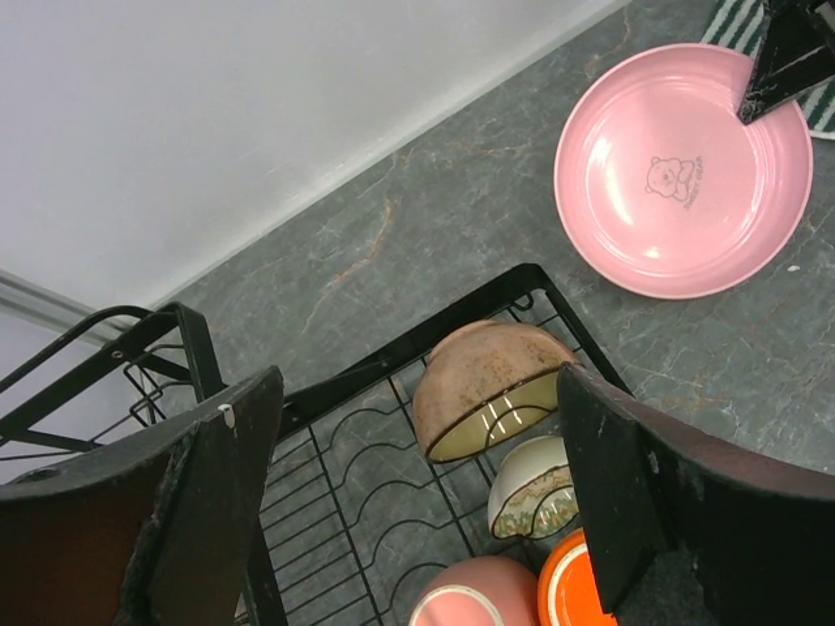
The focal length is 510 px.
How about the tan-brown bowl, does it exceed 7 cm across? yes
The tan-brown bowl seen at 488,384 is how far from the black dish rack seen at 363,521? about 20.1 cm
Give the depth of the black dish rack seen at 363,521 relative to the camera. about 43.2 cm
